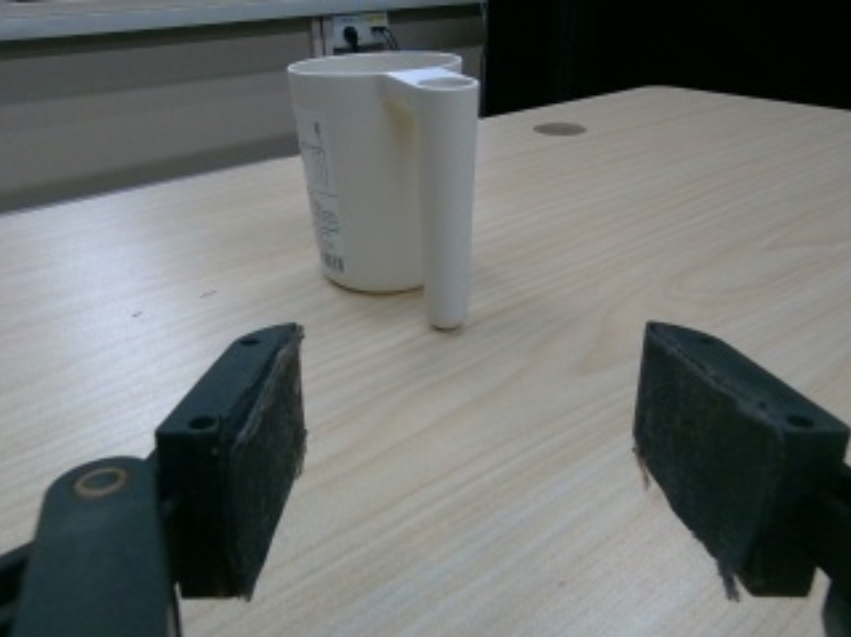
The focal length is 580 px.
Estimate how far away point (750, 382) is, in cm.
7.5
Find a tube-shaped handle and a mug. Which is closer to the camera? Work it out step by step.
Tube-shaped handle: at (433, 94), depth ≈ 18.7 cm
Mug: at (388, 105), depth ≈ 22.1 cm
Comparison: 18.7 < 22.1
Answer: tube-shaped handle
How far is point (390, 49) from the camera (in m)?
1.604
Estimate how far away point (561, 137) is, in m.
0.507
